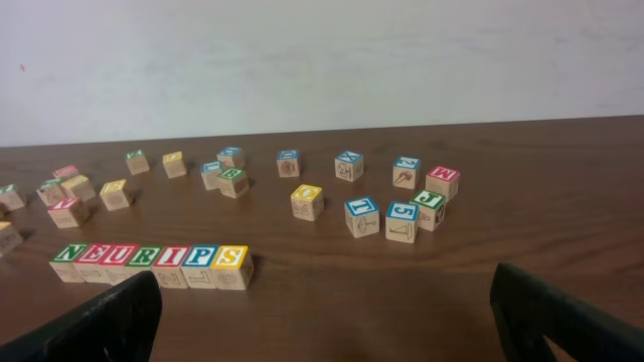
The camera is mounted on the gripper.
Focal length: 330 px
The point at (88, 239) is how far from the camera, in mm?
413 mm.
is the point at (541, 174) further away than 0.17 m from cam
Yep.
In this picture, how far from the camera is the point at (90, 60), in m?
I'd estimate 0.621 m.
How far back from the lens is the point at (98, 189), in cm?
It's about 52.7 cm away.
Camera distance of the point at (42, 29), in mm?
603 mm from the camera.
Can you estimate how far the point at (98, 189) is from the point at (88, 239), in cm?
The distance is about 14.5 cm.
